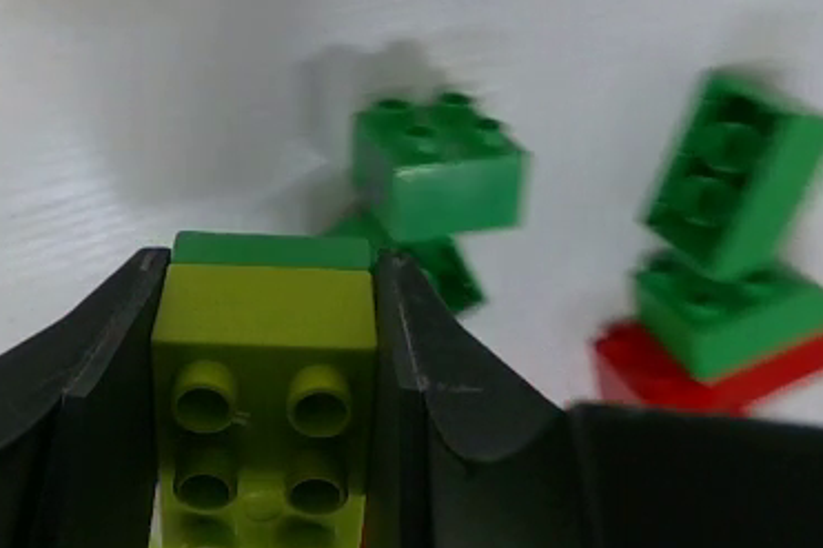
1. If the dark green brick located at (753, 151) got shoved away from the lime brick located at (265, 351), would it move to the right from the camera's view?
yes
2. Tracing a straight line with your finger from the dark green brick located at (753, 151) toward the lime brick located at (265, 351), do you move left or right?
left
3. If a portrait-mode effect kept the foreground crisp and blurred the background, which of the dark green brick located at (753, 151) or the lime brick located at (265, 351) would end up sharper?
the lime brick
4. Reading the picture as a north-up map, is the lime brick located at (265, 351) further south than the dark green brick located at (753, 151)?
yes
